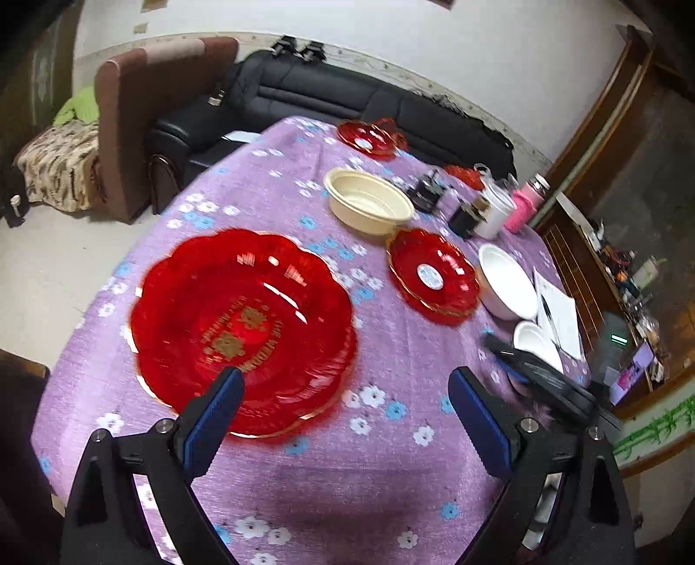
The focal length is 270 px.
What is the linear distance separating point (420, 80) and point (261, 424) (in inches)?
71.36

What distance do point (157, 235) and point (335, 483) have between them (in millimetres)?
332

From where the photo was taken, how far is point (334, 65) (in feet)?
3.875

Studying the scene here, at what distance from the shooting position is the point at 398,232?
38.8 cm

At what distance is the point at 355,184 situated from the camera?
43.0 centimetres

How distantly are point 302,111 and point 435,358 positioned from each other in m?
1.420

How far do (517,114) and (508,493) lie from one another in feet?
6.660

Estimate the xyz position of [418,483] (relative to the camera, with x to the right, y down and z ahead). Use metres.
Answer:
(0.071, 0.189, 0.210)

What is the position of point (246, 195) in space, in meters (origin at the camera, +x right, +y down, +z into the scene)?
(-0.147, -0.142, 0.354)

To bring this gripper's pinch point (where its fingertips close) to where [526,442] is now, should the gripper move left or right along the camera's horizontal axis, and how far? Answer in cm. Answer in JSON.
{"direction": "right", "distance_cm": 5.7}

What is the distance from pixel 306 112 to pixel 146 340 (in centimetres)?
143.4

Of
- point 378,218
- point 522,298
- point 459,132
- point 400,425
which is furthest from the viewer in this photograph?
point 459,132

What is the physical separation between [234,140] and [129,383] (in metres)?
1.323

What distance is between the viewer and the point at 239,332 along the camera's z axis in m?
0.243

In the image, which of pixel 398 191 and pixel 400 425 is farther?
pixel 398 191

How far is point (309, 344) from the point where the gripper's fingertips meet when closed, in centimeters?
12.3

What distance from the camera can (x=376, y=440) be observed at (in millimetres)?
227

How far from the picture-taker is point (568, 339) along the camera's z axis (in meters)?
0.445

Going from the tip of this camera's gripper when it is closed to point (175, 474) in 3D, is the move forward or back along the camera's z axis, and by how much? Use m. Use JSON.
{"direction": "back", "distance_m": 0.082}

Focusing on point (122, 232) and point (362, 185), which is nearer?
point (362, 185)

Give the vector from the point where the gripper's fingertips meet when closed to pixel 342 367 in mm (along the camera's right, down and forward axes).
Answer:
(-4, 24, 75)

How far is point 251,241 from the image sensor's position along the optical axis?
0.262 metres

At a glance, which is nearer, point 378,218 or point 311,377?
point 311,377

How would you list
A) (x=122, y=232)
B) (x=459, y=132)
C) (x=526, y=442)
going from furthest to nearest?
(x=459, y=132)
(x=122, y=232)
(x=526, y=442)

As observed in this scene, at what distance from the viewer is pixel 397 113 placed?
1.207 metres

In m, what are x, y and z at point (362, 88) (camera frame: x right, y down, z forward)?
(0.088, -1.117, 1.143)

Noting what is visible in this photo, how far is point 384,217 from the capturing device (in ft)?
1.139
